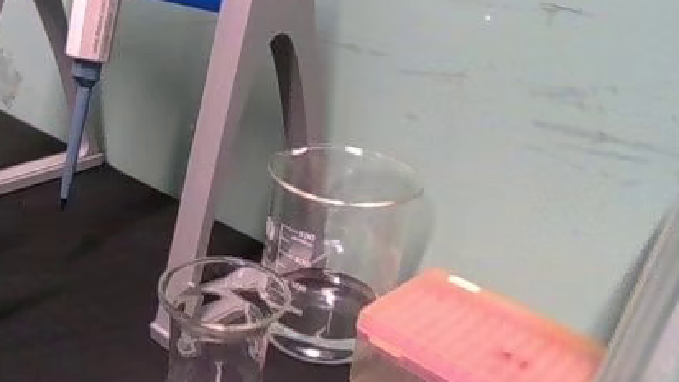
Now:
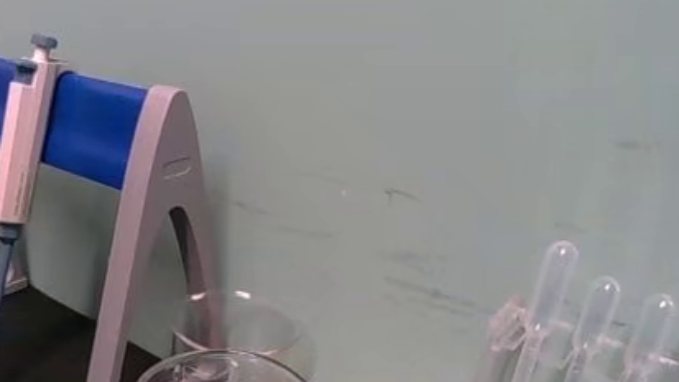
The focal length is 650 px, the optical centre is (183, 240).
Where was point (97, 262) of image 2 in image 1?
[180, 131]
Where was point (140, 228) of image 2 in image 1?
[241, 52]
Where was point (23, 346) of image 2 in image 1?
[99, 218]
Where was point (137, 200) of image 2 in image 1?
[238, 18]
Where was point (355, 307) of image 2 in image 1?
[490, 161]
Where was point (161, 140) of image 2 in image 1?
out of view
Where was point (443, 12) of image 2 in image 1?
out of view
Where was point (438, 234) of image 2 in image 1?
[613, 59]
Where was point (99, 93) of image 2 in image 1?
out of view
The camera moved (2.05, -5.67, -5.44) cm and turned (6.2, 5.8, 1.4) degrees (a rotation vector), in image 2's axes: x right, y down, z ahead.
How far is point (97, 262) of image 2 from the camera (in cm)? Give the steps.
In image 1: (180, 131)
Lens distortion: small
Corrected for the turn = (180, 131) rotated by (-6.2, -5.8, -1.4) degrees = (113, 203)
Parallax in y = 203 - 262 = -59 px
Pixels from centre = 203 - 240 = -37 px
Depth = (focal length × move down - pixels from centre × move ahead) / parallax = (650 × (-5.67) - (-37) × (-5.44)) / (-59) = (-3685.5 - 201.28) / (-59) = -3886.78 / (-59) = 65.9 cm
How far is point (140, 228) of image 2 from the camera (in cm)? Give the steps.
In image 1: (241, 52)
Lens distortion: small
Corrected for the turn = (241, 52) rotated by (-6.2, -5.8, -1.4) degrees = (171, 126)
Parallax in y = 126 - 228 = -102 px
Pixels from centre = 126 - 240 = -114 px
Depth = (focal length × move down - pixels from centre × move ahead) / parallax = (650 × (-5.67) - (-114) × (-5.44)) / (-102) = (-3685.5 - 620.16) / (-102) = -4305.66 / (-102) = 42.2 cm
